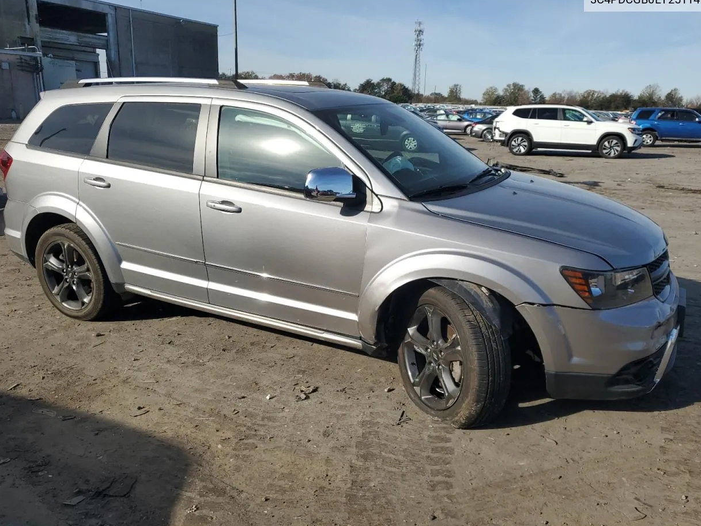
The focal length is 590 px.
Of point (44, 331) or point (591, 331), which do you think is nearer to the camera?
point (591, 331)

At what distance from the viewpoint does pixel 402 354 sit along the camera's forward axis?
3.60m

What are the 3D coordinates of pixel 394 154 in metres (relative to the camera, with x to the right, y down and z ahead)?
(0.29, -0.71, 3.85)

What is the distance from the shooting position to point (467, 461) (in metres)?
3.04

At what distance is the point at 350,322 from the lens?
3635mm

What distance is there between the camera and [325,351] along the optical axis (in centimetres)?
431

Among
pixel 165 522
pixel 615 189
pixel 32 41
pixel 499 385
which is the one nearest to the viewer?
pixel 165 522

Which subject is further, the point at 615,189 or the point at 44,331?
the point at 615,189

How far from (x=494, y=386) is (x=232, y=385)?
166 centimetres

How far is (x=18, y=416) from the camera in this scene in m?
3.44

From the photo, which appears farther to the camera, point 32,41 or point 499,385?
point 32,41

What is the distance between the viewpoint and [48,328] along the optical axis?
470 cm

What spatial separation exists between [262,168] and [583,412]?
2471 mm

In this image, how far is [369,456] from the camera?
122 inches

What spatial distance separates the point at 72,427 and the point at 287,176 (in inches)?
75.7

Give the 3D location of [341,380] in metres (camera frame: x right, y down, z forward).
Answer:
(-0.06, 0.77, 3.90)

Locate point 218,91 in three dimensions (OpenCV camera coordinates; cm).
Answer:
(-92, -119, 411)

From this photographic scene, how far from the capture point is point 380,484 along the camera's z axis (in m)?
2.87

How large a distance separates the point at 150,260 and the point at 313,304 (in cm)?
139

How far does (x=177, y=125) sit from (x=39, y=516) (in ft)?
8.69

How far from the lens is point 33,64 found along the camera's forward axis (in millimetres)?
37300

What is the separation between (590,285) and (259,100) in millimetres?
2365

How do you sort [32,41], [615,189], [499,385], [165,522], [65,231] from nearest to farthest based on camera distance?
1. [165,522]
2. [499,385]
3. [65,231]
4. [615,189]
5. [32,41]
